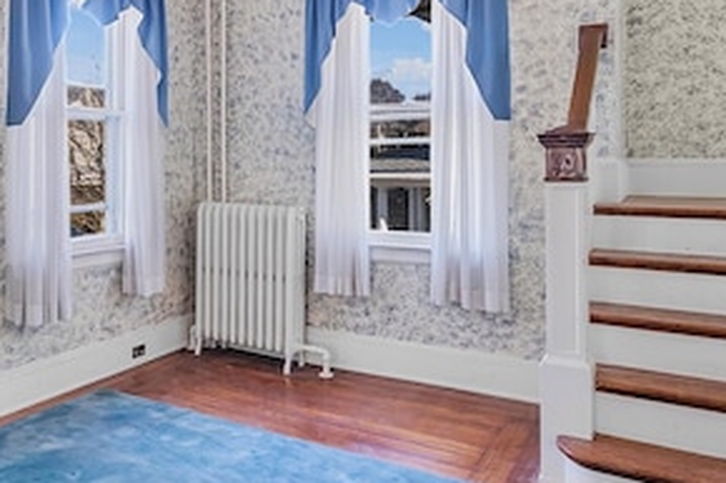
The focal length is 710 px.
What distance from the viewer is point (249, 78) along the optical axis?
4224 millimetres

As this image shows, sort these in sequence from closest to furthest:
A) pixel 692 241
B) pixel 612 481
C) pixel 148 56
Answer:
pixel 612 481, pixel 692 241, pixel 148 56

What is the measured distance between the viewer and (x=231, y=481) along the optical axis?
8.82 ft

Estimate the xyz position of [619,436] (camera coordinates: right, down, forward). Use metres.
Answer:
(0.83, 0.64, 2.80)

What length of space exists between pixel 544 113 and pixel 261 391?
6.41 feet

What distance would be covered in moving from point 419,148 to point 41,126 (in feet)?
6.59

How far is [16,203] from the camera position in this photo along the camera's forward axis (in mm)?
2993

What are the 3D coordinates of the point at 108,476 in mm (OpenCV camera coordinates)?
(-953, 866, 2636)

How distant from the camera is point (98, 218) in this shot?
377 centimetres

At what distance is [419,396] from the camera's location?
3.78m

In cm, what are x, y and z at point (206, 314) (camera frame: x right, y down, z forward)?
(-94, 42, 420)

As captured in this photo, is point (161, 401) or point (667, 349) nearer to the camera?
point (667, 349)

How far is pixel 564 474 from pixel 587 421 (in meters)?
0.20

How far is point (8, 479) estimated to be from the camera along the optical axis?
2.54m

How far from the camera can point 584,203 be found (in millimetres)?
2816

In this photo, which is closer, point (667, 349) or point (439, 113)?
point (667, 349)

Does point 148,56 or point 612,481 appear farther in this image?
point 148,56

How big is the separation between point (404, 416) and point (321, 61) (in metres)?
1.89

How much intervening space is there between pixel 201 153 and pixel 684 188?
259cm

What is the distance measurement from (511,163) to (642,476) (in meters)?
1.59

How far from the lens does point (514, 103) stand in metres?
3.66

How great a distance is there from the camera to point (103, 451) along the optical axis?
2.84 m

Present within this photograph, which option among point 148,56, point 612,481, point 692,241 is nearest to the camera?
point 612,481
